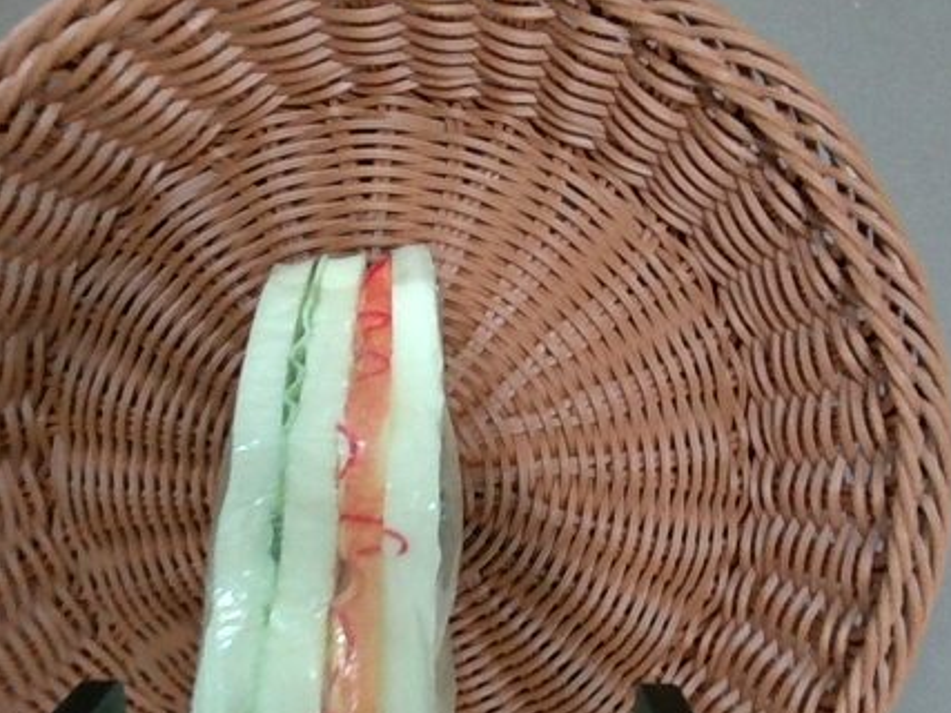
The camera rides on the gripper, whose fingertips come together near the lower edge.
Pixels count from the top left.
### Determine the axial distance between the fingertips and the sandwich at (328, 587). (in centimetres) Return JSON.
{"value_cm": 1.5}

### To get the tool pointing straight at the sandwich at (328, 587), which way do I go and by how much, in centimetres? Return JSON. Positive means right and up.
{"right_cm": -1.3, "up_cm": 1.6}

